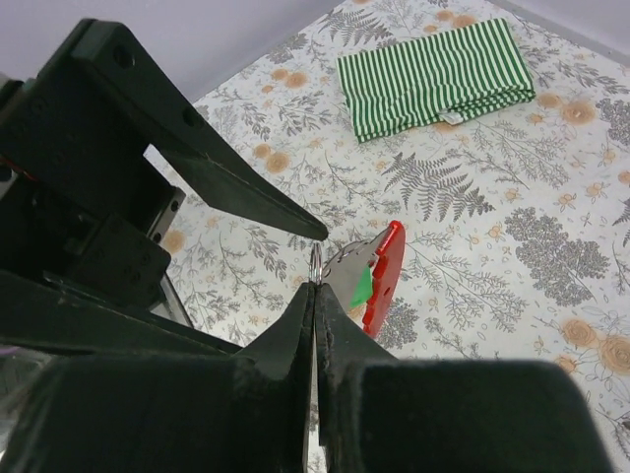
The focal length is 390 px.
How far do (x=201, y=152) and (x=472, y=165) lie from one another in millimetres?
456

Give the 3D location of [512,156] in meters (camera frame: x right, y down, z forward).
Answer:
(0.263, -0.115, 0.519)

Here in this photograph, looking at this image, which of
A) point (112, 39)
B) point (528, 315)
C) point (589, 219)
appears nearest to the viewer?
point (112, 39)

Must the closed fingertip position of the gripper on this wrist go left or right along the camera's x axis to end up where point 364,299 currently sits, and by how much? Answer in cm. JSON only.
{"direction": "right", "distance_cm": 2.6}

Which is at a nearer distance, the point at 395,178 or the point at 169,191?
the point at 169,191

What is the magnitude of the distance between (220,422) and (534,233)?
51.1cm

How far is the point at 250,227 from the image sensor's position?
0.566 meters

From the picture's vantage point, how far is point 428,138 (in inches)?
22.16

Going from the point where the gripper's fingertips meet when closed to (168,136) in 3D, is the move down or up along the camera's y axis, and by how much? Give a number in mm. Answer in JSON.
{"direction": "up", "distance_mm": 61}

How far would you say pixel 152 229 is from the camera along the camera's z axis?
19.6 centimetres

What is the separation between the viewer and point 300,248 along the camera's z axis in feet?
1.741

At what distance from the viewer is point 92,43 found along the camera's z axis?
0.428ft

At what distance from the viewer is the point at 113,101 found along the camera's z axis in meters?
0.149

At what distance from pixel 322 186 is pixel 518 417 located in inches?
21.49

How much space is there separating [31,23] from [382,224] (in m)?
0.598

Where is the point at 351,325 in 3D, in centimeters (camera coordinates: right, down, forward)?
(0.9, 2.2, 9.9)

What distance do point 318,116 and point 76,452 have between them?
0.644 meters

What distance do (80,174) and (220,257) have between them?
0.413m

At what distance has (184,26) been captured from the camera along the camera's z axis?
0.688 meters

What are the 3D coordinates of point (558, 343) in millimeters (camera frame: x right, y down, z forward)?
(256, 109, 406)

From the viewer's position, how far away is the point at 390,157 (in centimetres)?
56.3

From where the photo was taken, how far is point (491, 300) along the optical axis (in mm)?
442

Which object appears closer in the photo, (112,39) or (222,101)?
(112,39)

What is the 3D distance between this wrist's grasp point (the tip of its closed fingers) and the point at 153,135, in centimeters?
9.2

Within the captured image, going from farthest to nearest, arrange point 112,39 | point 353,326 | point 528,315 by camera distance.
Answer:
point 528,315 → point 112,39 → point 353,326

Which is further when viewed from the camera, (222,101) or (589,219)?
(222,101)

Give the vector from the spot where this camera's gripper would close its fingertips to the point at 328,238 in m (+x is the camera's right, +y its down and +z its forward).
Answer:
(0.014, -0.021, 0.378)
